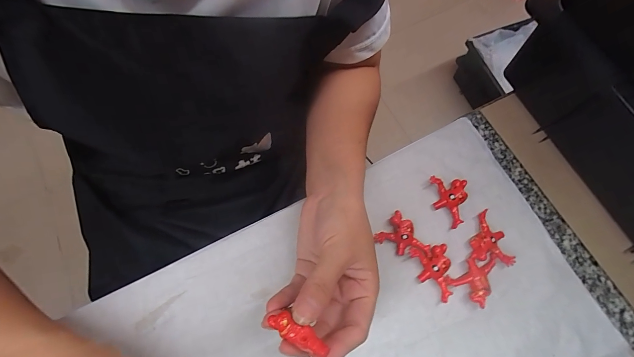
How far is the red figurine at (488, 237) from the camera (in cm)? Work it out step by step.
Edge pixels: (485, 209), (485, 261)
Physical span ≈ 4.6 cm
Span in the image = 261 − 209 = 52 px
Focal length ≈ 310 px
Distance from the camera = focal length × physical span / span in the image = 310 × 4.6 / 52 = 27.4 cm
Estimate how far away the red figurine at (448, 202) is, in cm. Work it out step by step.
Edge pixels: (454, 179), (453, 229)
Physical span ≈ 4.6 cm
Span in the image = √((454 − 453)² + (229 − 179)²) = 50 px
Distance from the camera = focal length × physical span / span in the image = 310 × 4.6 / 50 = 28.5 cm
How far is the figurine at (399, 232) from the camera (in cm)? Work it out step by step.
Edge pixels: (389, 219), (429, 255)
Physical span ≈ 4.9 cm
Span in the image = √((429 − 389)² + (255 − 219)²) = 54 px
Distance from the camera = focal length × physical span / span in the image = 310 × 4.9 / 54 = 28.1 cm
